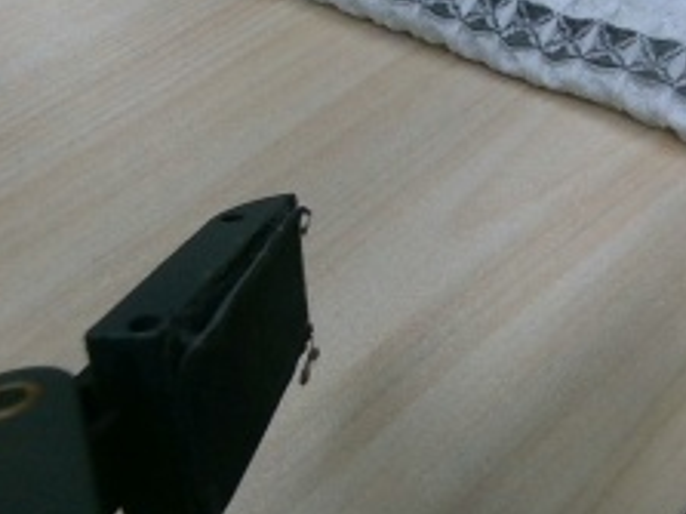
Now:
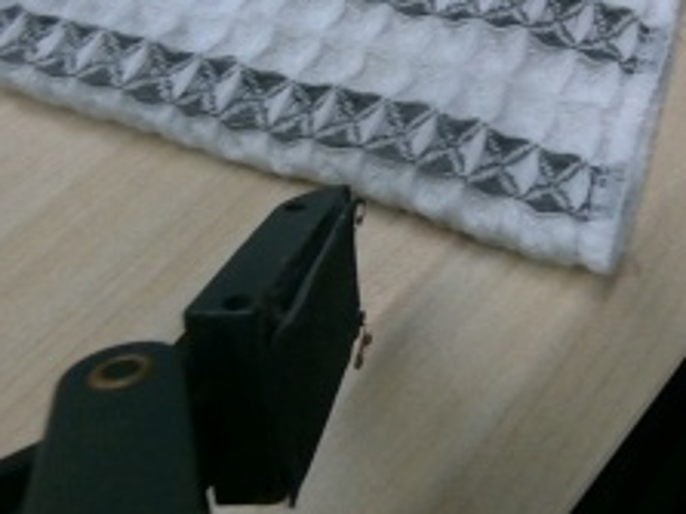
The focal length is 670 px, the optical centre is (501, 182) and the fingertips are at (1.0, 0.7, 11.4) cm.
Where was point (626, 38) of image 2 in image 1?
out of view
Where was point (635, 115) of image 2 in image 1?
out of view
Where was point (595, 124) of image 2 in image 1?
out of view
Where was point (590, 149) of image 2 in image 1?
out of view
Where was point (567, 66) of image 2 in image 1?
out of view
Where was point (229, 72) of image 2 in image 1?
[506, 0]
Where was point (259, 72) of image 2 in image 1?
[531, 3]
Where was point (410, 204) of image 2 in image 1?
[665, 119]
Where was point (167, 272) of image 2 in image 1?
[451, 154]
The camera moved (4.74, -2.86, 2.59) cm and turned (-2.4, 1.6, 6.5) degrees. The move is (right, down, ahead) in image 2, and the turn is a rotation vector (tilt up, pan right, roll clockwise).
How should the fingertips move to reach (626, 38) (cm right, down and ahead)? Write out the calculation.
Same point in image 1: out of view, so can't triangulate
Depth by eye ≈ 14.1 cm
Right of the camera = (x − centre x) × depth ÷ focal length = (626 − 501) × 14.1 ÷ 670 = 2.6 cm
Down from the camera = (y − centre y) × depth ÷ focal length = (38 − 182) × 14.1 ÷ 670 = -3.0 cm
Offset = (right, down, depth) − fingertips = (2.6, -3.0, 14.1) − (1.0, 0.7, 11.4) = (1.6, -3.7, 2.7) cm
Would the fingertips close on that exact spot? no
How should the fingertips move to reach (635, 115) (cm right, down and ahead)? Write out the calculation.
Same point in image 1: out of view, so can't triangulate
Depth by eye ≈ 13.2 cm
Right of the camera = (x − centre x) × depth ÷ focal length = (635 − 501) × 13.2 ÷ 670 = 2.6 cm
Down from the camera = (y − centre y) × depth ÷ focal length = (115 − 182) × 13.2 ÷ 670 = -1.3 cm
Offset = (right, down, depth) − fingertips = (2.6, -1.3, 13.2) − (1.0, 0.7, 11.4) = (1.6, -2.0, 1.8) cm
Would the fingertips close on that exact spot? no
